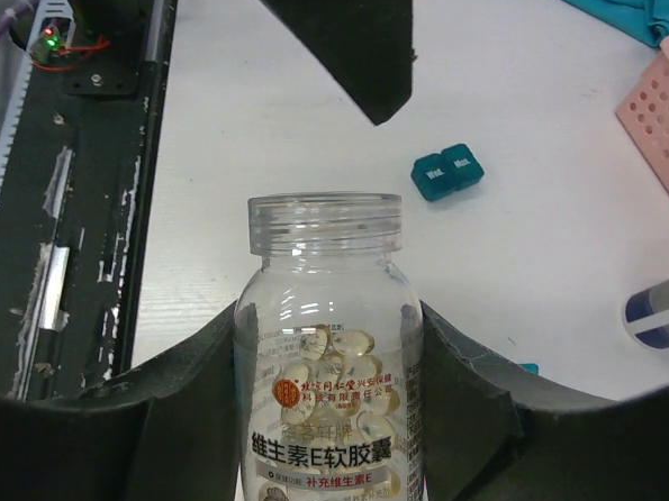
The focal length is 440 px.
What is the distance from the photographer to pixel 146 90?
0.432m

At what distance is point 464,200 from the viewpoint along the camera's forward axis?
1.346 ft

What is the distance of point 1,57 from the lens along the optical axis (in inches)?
17.14

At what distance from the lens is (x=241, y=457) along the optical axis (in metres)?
0.114

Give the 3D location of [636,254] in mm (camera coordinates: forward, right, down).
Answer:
(401, 281, 4)

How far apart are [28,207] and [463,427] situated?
0.413 m

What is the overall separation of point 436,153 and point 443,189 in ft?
0.121

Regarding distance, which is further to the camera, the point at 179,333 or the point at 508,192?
the point at 508,192

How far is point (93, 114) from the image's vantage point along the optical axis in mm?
415

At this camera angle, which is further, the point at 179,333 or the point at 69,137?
the point at 69,137

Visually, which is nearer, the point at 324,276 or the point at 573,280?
the point at 324,276

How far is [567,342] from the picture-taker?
1.195ft

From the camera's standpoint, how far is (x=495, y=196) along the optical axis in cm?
41.5

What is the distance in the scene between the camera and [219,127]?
0.424m

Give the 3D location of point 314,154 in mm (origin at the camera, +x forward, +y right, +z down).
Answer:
(419, -19, -91)

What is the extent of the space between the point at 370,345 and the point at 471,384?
0.025m

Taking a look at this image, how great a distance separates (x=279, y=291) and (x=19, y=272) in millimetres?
347

